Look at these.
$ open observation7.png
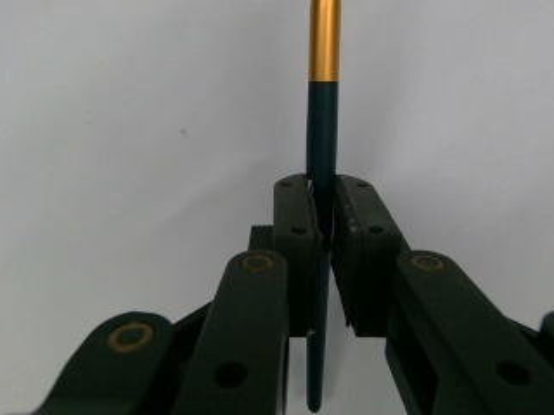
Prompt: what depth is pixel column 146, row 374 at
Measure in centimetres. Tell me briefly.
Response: Roughly 5.3 centimetres.

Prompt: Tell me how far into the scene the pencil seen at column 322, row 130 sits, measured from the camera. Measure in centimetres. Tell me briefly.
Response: 9.8 centimetres or so.

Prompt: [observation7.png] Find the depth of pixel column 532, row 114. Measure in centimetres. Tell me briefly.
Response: 12.1 centimetres or so.

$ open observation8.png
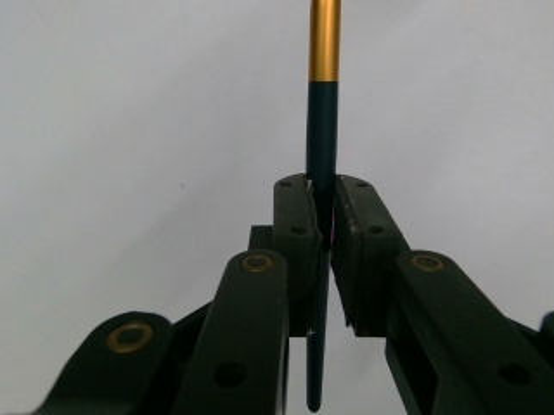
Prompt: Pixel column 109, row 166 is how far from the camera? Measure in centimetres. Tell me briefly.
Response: Around 18.5 centimetres.

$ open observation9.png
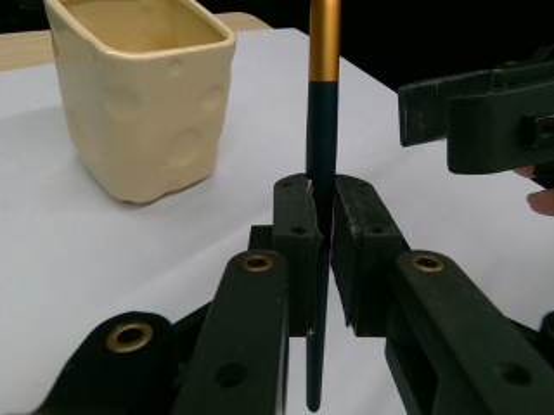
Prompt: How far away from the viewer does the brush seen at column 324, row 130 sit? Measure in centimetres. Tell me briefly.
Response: It's about 10.1 centimetres away.

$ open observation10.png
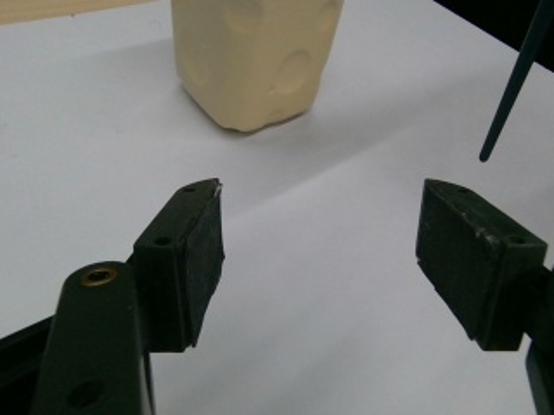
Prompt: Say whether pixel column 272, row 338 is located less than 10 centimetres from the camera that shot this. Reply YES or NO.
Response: NO

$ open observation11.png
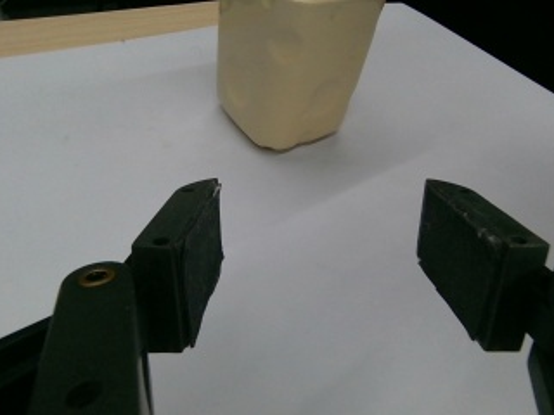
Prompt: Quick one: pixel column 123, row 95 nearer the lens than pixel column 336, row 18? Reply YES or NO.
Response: NO

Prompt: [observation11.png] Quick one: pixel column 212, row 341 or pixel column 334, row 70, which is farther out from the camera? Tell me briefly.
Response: Pixel column 334, row 70 is further away.

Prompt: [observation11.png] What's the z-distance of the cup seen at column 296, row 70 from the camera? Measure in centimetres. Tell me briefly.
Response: Roughly 22.0 centimetres.

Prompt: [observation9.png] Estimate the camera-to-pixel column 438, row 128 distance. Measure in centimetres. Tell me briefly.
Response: The depth is 14.7 centimetres.

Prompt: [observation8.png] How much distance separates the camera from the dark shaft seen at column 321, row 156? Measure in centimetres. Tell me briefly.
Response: 10.2 centimetres or so.

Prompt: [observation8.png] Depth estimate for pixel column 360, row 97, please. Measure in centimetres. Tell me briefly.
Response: It's 17.9 centimetres away.

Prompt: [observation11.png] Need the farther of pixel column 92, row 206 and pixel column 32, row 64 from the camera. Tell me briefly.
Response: Pixel column 32, row 64 is more distant.

